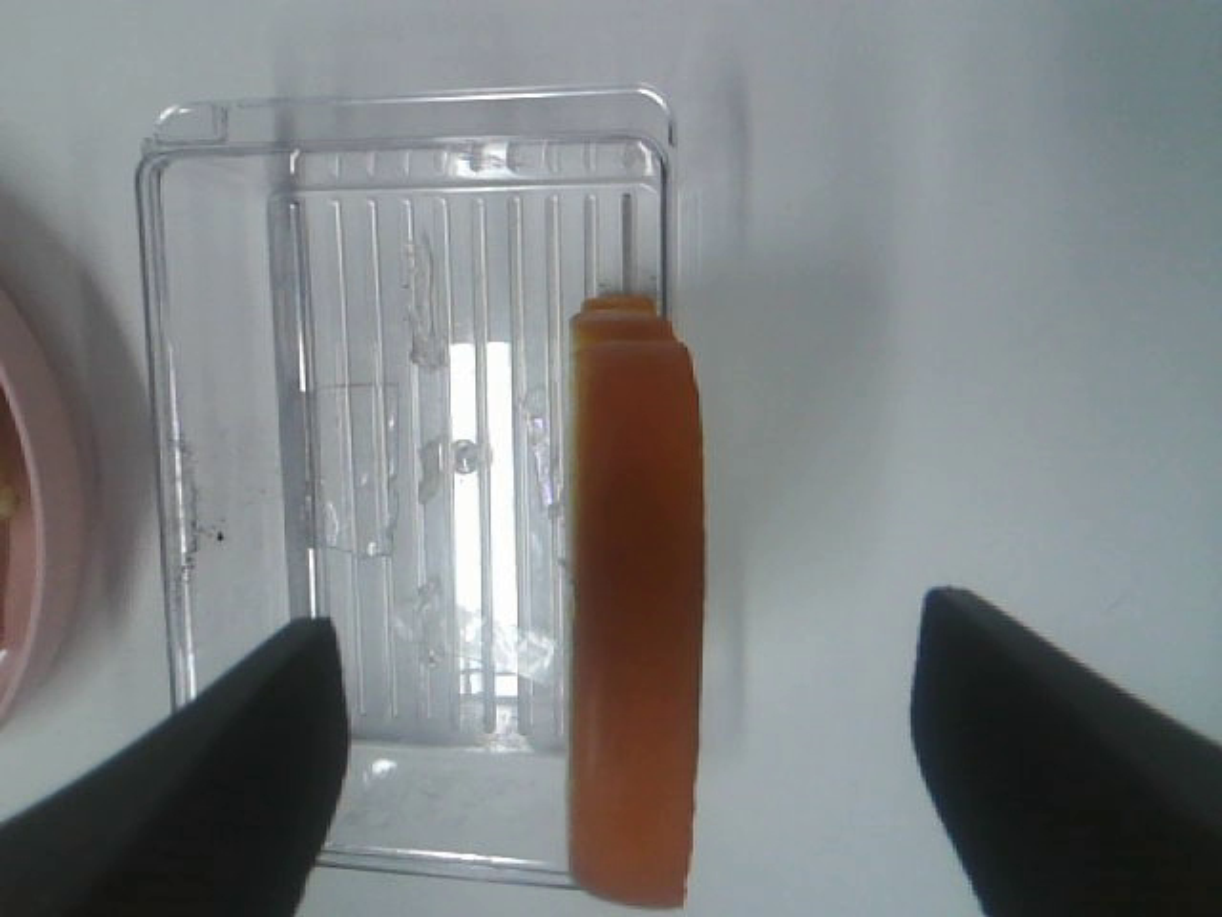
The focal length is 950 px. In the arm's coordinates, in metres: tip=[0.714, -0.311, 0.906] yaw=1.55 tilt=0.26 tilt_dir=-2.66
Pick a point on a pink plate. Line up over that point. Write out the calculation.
Pink plate: at (44, 535)
Spot straight below the gripper: (628, 612)
Offset right in the image ~ -0.174 m
Offset up in the image ~ -0.024 m, ignoring height (the point only appears above the landing spot because of the viewpoint)
Image right, in the arm's axes = (cos(yaw), sin(yaw)) = (cos(1.55), sin(1.55)) = (0.021, 1.000)
Image up, in the arm's axes = (-sin(yaw), cos(yaw)) = (-1.000, 0.021)
Move = offset right * image right + offset up * image up = -0.174 * (0.021, 1.000) + (-0.024) * (-1.000, 0.021) = (0.020, -0.175) m
Target = tip + move = (0.714, -0.311) + (0.020, -0.175) = (0.734, -0.486) m
Length of the move = sqrt(0.020**2 + (-0.175)**2) = 0.176 m
Lined up before the move (within 0.02 m)? 0.176 >= 0.02, so no
